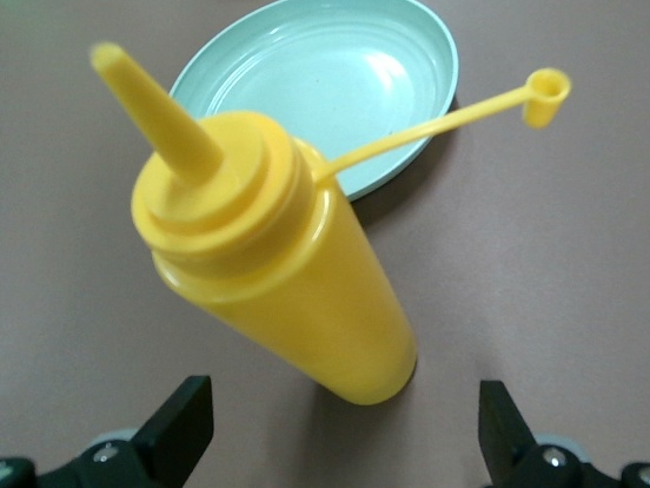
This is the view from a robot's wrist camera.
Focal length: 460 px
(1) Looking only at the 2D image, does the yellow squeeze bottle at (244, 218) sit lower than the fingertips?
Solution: no
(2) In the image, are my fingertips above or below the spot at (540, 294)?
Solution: below
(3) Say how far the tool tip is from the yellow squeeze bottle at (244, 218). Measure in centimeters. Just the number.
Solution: 9.8
